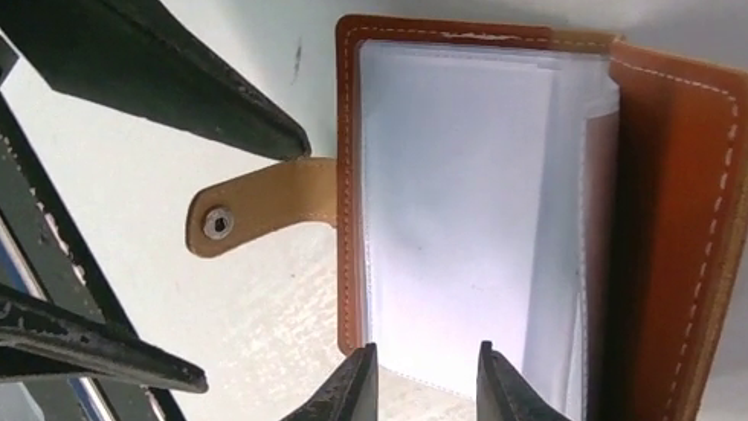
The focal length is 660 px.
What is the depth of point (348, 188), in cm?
18.6
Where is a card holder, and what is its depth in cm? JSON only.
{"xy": [533, 194], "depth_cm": 15.7}
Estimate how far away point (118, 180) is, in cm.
27.9
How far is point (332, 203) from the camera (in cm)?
20.4
